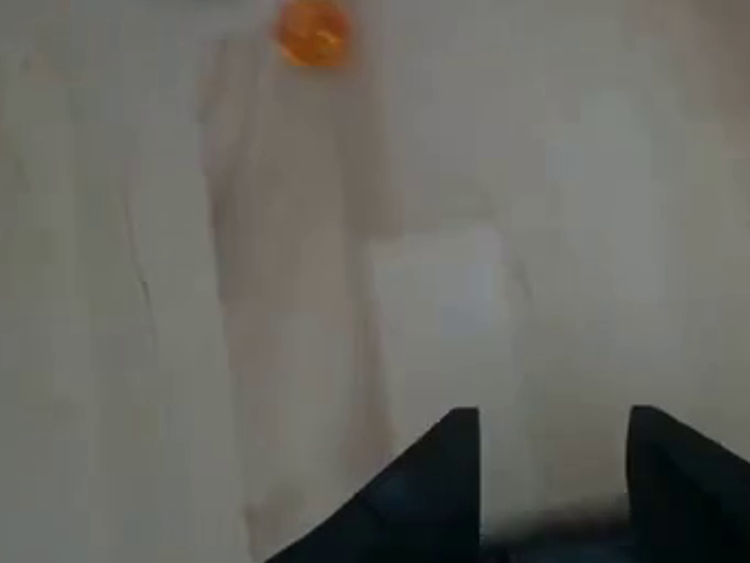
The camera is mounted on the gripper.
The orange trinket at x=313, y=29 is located 178 mm from the end effector's fingertips.
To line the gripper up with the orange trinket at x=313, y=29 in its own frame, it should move 65 mm left and 60 mm up.
